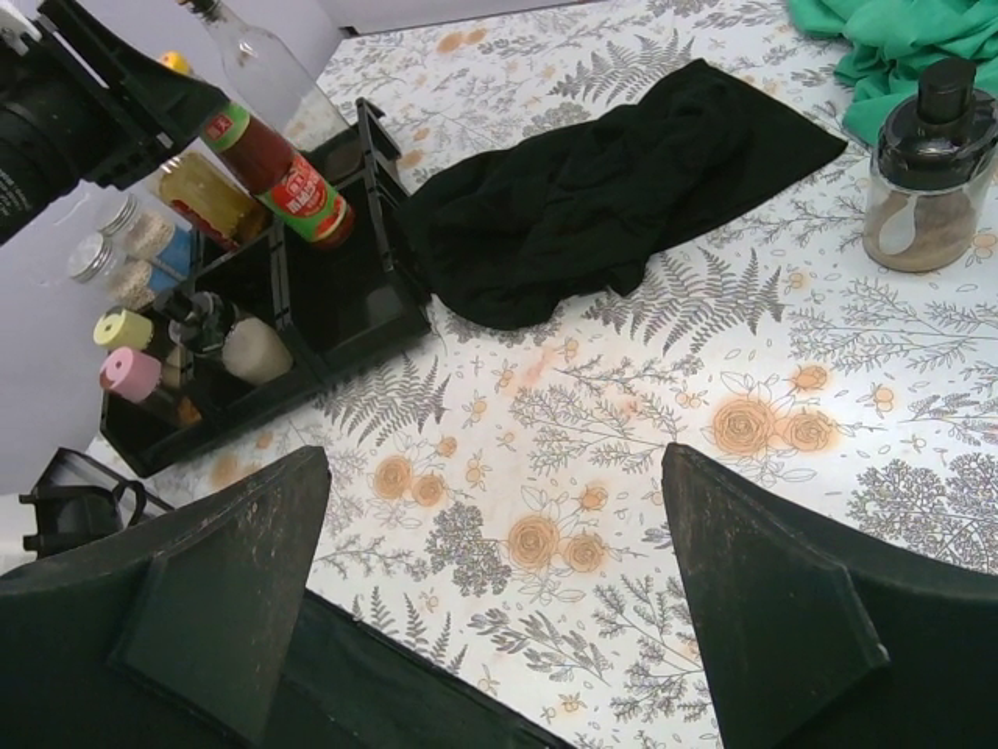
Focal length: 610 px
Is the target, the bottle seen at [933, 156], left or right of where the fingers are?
Right!
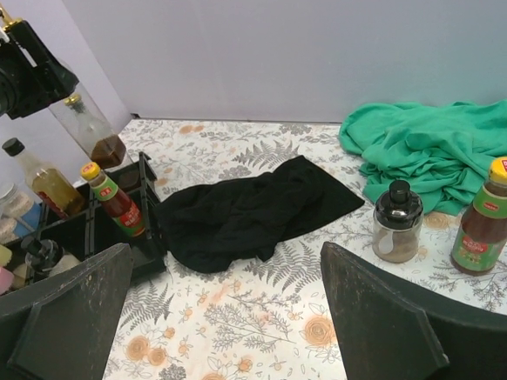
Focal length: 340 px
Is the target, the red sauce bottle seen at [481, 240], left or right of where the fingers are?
Right!
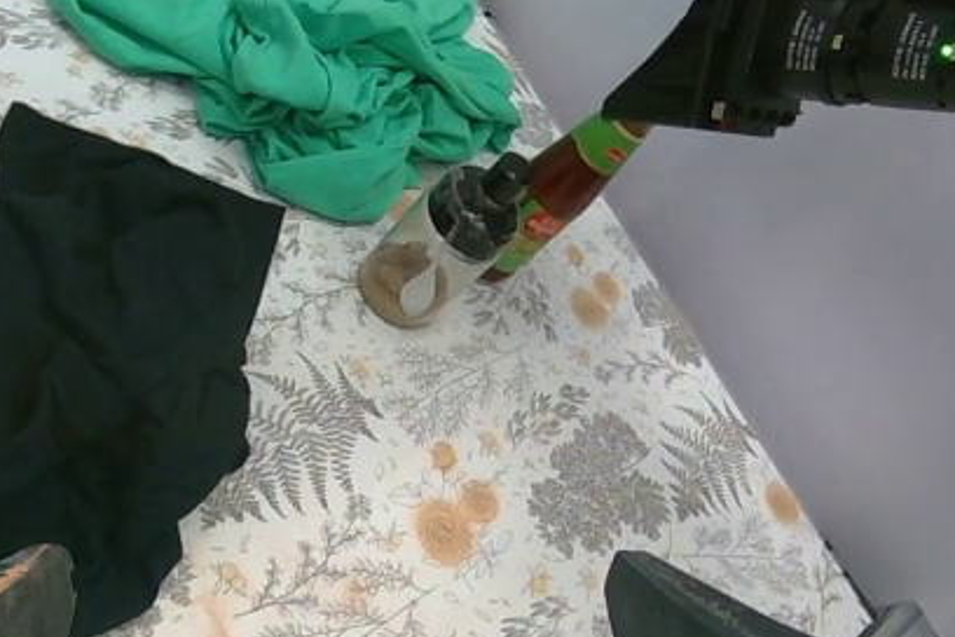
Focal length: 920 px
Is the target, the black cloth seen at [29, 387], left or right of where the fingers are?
Left!
